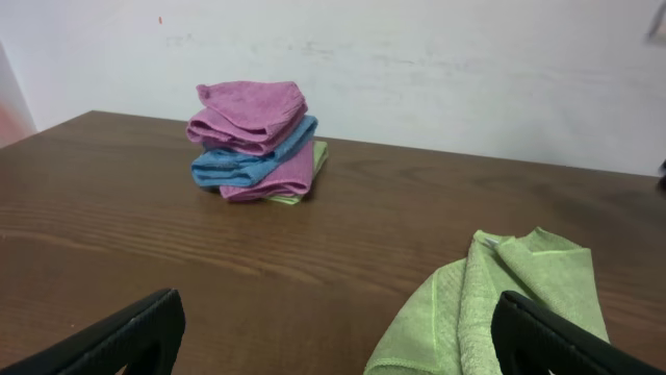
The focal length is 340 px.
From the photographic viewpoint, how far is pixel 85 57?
2.181ft

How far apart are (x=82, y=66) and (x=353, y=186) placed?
61.8 cm

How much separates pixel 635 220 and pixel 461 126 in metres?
0.285

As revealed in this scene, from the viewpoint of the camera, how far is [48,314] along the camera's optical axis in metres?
0.277

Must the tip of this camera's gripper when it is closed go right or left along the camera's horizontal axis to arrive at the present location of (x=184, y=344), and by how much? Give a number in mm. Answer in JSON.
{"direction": "left", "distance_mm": 117}

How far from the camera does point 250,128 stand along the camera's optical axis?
38.4 cm

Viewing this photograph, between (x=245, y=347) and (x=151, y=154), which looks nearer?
(x=245, y=347)

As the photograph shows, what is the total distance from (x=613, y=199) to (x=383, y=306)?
1.428 ft

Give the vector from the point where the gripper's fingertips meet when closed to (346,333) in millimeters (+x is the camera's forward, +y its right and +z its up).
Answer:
(184, 10, -87)

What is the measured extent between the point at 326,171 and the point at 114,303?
1.038ft

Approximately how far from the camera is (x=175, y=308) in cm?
9.2

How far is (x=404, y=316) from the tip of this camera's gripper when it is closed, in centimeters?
21.7

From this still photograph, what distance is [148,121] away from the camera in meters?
0.649

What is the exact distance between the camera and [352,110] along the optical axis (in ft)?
2.067

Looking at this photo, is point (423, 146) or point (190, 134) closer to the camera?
point (190, 134)

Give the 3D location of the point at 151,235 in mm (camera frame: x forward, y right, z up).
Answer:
(368, -201, -52)

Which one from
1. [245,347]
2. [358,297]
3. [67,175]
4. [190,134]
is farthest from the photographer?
[67,175]

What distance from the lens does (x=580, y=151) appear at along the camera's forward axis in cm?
60.1

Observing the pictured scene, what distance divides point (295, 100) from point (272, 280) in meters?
0.229

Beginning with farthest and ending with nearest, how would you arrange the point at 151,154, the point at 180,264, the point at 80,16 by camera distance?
1. the point at 80,16
2. the point at 151,154
3. the point at 180,264

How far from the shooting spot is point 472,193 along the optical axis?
0.492 metres

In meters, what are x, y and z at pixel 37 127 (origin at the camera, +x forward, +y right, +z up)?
(0.766, -0.681, 0.139)

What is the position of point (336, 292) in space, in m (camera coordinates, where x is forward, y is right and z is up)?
(0.317, 0.002, -0.098)

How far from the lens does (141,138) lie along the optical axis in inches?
22.91

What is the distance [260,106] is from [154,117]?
16.00 inches

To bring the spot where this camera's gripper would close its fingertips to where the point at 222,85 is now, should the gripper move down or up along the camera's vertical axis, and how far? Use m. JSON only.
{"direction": "up", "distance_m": 0.172}

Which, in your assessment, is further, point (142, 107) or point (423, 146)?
point (142, 107)
